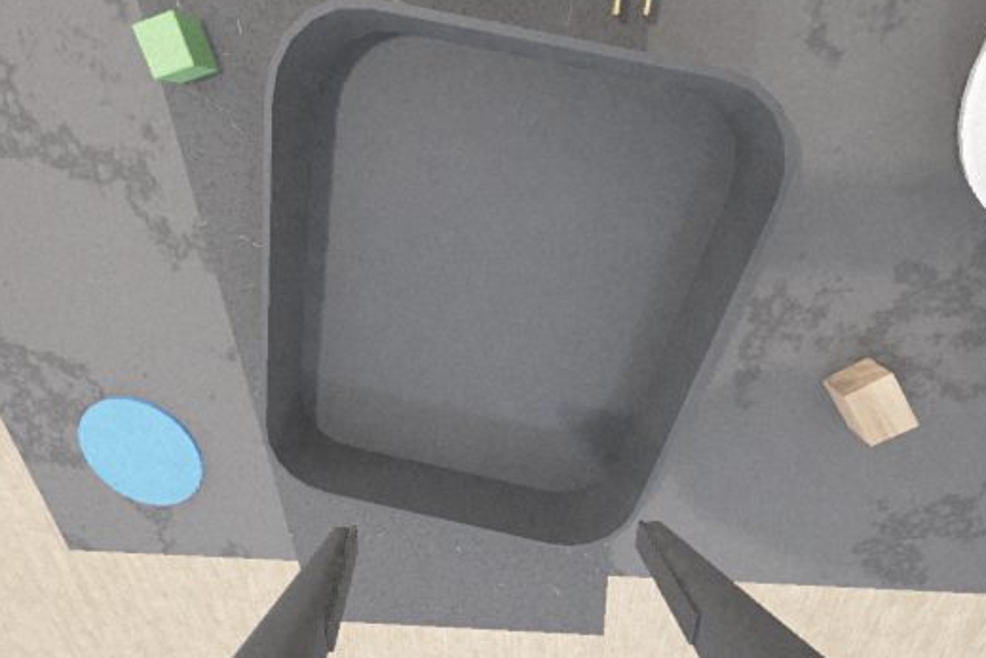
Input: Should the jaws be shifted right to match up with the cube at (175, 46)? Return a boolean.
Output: False
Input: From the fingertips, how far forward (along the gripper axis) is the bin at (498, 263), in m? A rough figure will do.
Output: 0.17 metres.
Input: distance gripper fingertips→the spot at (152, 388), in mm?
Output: Around 319 millimetres to the spot at (152, 388).
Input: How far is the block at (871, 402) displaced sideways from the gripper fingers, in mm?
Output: 221 millimetres right or so.
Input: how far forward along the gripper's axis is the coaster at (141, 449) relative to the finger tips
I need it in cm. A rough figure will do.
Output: Approximately 23 centimetres.
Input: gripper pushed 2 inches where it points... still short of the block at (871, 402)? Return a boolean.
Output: True
